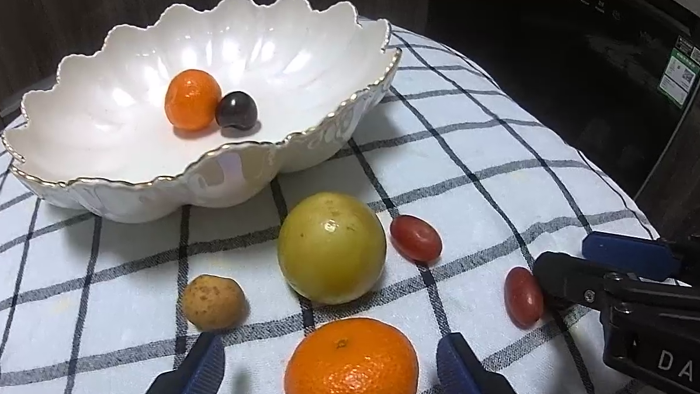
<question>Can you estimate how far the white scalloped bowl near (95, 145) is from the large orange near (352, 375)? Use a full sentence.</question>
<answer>The white scalloped bowl near (95, 145) lies at a distance from the large orange near (352, 375) of about 25.8cm.</answer>
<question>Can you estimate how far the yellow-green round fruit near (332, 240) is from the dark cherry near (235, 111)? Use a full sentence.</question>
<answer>The yellow-green round fruit near (332, 240) lies at a distance from the dark cherry near (235, 111) of about 13.6cm.</answer>
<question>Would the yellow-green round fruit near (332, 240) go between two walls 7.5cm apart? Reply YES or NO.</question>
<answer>YES</answer>
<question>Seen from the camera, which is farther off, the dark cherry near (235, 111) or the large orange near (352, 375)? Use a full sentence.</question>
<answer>Measured from the camera, the farther of the dark cherry near (235, 111) and the large orange near (352, 375) is the dark cherry.</answer>
